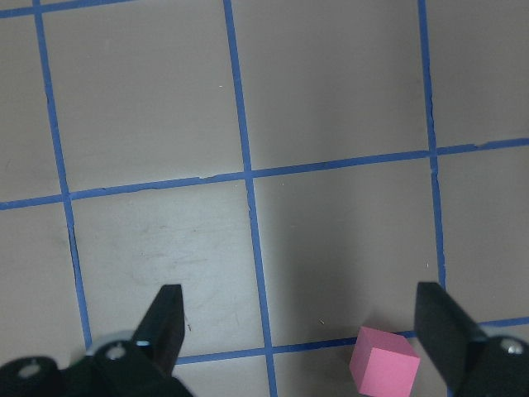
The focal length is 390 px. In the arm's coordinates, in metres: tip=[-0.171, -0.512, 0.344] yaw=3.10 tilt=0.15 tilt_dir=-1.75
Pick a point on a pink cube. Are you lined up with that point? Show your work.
Pink cube: at (384, 360)
Spot straight below the gripper: (281, 211)
Error right in the image ≈ 0.118 m
Error up in the image ≈ -0.172 m
Image right, in the arm's axes = (cos(yaw), sin(yaw)) = (cos(3.10), sin(3.10)) = (-0.999, 0.042)
Image up, in the arm's axes = (-sin(yaw), cos(yaw)) = (-0.042, -0.999)
Move = error right × image right + error up × image up = 0.118 × (-0.999, 0.042) + (-0.172) × (-0.042, -0.999) = (-0.111, 0.177) m
Goal = tip + move = (-0.171, -0.512) + (-0.111, 0.177) = (-0.282, -0.335) m
Distance to move = √((-0.111)² + 0.177²) = 0.209 m
Lined up (within 0.02 m)? 0.209 ≥ 0.02, so no
